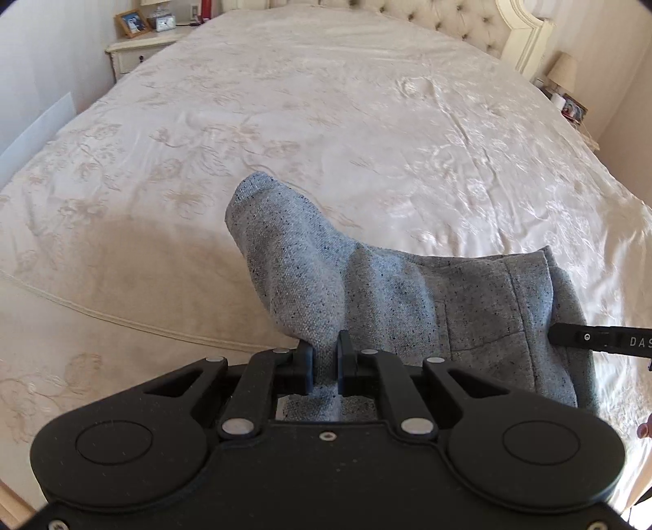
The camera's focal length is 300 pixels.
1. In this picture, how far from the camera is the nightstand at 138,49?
941 mm.
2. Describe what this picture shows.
A black gripper holds a speckled grey piece of fabric over a cream-coloured bed, with a headboard and bedside furniture in the background.
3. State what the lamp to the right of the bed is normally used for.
It is normally used to give light beside the bed.
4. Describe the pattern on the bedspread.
The bedspread has a subtle floral pattern in shiny cream tones.
